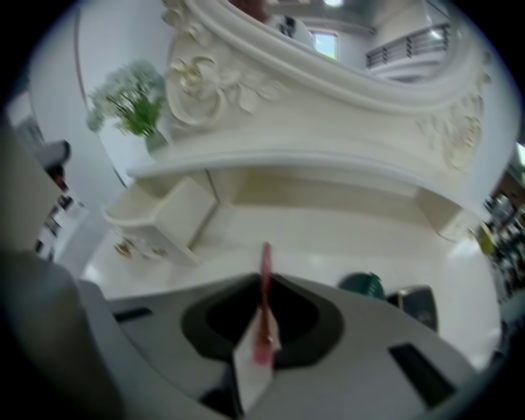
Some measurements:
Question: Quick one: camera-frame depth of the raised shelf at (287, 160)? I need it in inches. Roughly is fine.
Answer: about 4 inches

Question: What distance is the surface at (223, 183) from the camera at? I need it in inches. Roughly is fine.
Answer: about 6 inches

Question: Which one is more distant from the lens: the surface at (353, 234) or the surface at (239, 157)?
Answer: the surface at (353, 234)

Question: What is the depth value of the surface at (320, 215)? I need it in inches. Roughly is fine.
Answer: about 7 inches

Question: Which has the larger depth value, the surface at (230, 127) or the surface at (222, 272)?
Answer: the surface at (230, 127)

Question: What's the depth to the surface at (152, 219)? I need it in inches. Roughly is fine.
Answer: about 3 inches

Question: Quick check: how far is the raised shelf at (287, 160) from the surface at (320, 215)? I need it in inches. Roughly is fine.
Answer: about 4 inches

